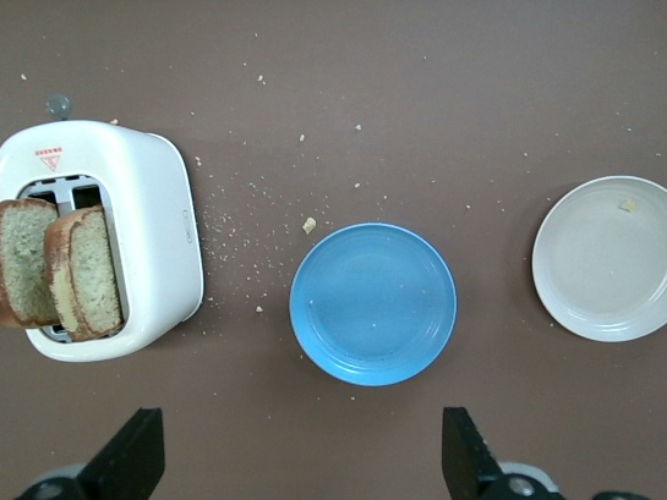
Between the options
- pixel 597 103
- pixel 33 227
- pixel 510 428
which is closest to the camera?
pixel 33 227

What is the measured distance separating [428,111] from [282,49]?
189 mm

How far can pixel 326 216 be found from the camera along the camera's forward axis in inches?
22.71

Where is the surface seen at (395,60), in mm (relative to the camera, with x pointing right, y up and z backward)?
(74, 224, -553)

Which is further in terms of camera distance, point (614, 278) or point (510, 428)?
point (510, 428)

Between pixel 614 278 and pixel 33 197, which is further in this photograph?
pixel 614 278

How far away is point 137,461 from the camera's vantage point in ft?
0.433

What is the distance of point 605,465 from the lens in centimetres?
60.6

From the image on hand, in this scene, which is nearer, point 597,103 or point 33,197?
point 33,197

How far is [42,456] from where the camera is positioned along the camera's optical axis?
2.042 feet

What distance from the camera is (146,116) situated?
1.859 feet

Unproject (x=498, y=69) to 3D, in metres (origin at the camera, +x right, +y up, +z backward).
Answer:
(0.195, 0.214, -0.552)

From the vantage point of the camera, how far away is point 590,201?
556 millimetres

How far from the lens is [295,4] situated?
1.796 ft

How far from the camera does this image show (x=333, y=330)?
1.926 ft

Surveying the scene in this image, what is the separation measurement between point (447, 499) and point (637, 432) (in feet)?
0.835

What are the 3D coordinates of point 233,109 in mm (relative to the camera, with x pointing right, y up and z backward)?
(-120, 169, -563)

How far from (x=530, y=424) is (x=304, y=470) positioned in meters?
0.295

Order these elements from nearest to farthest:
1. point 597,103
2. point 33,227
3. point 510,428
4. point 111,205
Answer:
point 33,227 < point 111,205 < point 597,103 < point 510,428

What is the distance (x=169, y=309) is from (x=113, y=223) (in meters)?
0.103

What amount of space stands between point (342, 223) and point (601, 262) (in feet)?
1.021

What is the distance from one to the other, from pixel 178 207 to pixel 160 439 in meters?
0.400

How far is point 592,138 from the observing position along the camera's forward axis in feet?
1.832
